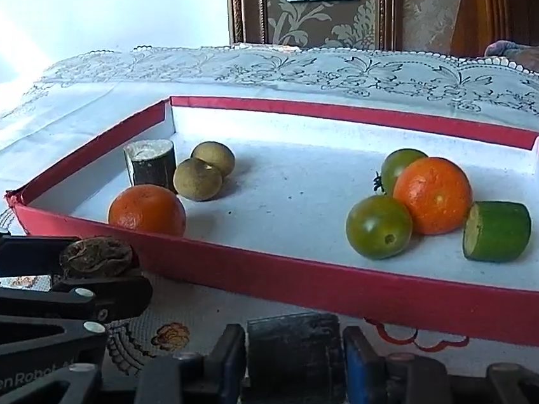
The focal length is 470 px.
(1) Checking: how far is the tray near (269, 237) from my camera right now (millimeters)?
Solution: 268 mm
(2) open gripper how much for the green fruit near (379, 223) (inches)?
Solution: 1.3 in
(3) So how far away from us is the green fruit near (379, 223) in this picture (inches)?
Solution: 9.1 in
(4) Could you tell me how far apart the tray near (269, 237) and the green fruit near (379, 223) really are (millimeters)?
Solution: 67 mm
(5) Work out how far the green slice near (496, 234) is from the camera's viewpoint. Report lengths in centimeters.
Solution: 22.4 cm
